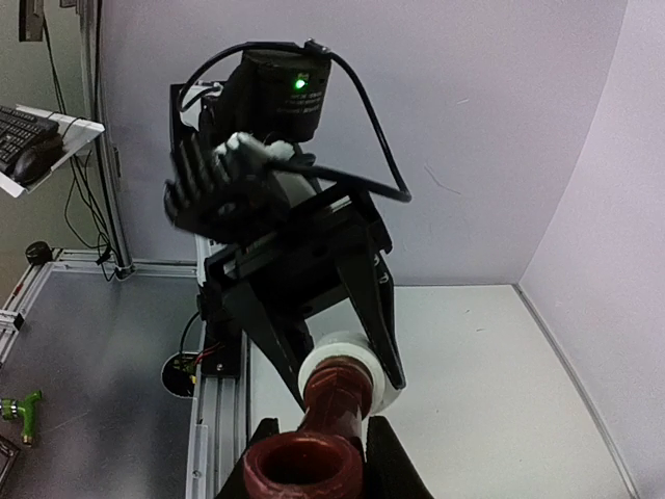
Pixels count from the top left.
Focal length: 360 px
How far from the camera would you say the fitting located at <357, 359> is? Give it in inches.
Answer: 5.7
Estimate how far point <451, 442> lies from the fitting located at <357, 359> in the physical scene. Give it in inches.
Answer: 20.7
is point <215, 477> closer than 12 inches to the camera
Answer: Nope.
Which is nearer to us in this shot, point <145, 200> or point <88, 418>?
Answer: point <88, 418>
